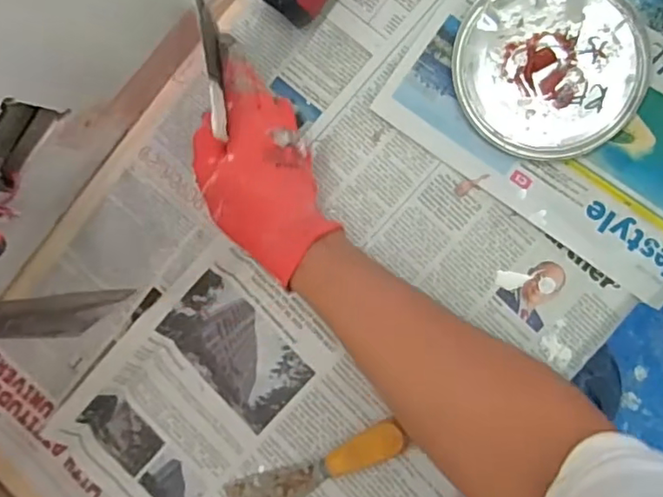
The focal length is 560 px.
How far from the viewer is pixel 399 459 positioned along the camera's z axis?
0.482 meters

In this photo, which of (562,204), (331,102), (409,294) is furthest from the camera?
(331,102)

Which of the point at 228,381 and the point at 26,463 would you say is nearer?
the point at 228,381

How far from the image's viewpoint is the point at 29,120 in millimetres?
473

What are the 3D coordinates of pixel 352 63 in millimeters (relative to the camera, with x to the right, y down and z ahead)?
(20, -162, 478)

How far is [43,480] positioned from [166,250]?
0.240 metres

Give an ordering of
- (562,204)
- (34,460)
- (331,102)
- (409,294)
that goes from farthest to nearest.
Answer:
(34,460) → (331,102) → (562,204) → (409,294)

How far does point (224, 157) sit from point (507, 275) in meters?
0.238

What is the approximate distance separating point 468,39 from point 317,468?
378mm

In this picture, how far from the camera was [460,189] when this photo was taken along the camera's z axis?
0.454m

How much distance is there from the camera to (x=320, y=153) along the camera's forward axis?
48.9 centimetres

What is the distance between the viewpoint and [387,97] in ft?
1.535

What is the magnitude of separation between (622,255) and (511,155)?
0.117 meters

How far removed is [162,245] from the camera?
53.6 centimetres

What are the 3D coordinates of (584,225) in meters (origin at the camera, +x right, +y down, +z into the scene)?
(0.202, -0.019, 0.423)

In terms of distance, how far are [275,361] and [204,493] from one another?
0.133 meters

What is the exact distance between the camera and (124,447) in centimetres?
55.0

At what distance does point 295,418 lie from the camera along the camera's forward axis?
0.506 metres

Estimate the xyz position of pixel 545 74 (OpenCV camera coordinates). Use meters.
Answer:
(0.174, -0.142, 0.425)

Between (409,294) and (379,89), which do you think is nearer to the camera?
(409,294)

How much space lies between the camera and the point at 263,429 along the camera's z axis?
514 millimetres

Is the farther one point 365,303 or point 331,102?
point 331,102
